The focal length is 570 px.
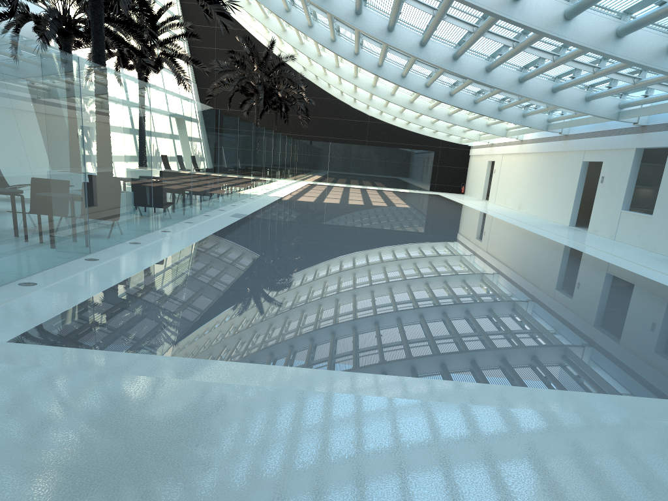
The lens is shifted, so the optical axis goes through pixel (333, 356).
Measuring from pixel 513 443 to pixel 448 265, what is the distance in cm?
719

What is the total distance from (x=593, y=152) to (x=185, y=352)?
61.5ft

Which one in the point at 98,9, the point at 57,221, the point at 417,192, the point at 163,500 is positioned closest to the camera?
the point at 163,500

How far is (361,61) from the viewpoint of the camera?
68.8 feet

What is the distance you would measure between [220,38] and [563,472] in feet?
136

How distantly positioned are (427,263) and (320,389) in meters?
6.78

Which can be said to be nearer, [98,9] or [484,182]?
[98,9]

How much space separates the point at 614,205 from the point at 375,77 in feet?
38.9

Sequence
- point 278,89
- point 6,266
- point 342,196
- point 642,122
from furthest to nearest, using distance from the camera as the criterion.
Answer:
point 278,89, point 342,196, point 642,122, point 6,266

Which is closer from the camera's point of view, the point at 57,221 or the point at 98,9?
the point at 57,221

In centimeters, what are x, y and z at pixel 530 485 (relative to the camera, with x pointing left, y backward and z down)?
(-110, -319, 72)

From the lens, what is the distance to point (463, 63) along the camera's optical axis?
1545cm

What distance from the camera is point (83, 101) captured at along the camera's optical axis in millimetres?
7857

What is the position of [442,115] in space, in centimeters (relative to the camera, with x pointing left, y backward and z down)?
(-517, -2706, -1148)

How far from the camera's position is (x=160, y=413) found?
3.66m

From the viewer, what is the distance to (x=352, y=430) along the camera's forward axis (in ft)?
12.0

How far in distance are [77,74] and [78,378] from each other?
553 cm

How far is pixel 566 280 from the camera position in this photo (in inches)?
394

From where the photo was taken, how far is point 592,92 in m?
15.6

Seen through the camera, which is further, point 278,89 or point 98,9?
point 278,89

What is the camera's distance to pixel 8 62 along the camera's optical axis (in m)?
6.11

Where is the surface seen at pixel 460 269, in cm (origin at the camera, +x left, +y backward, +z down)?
(-226, -1020, -156)

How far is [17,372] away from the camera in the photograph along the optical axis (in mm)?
4101
